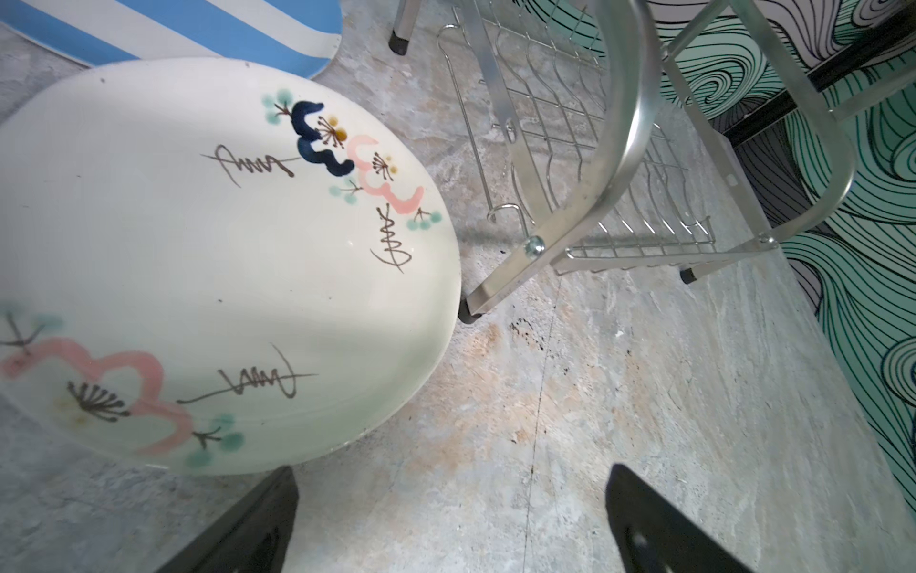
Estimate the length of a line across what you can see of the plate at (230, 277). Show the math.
Physical size: about 19.2 cm
Opposite edges: (230, 59), (230, 473)
Size in the image = 473 - 59 = 414 px
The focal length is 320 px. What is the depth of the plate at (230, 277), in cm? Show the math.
Depth = focal length * physical size / size in the image = 320 * 19.2 / 414 = 14.8 cm
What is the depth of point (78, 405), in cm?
10.7
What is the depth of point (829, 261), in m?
0.584
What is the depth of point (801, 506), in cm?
32.5
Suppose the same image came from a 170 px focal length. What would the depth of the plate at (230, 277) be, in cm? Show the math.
Depth = focal length * physical size / size in the image = 170 * 19.2 / 414 = 7.9 cm
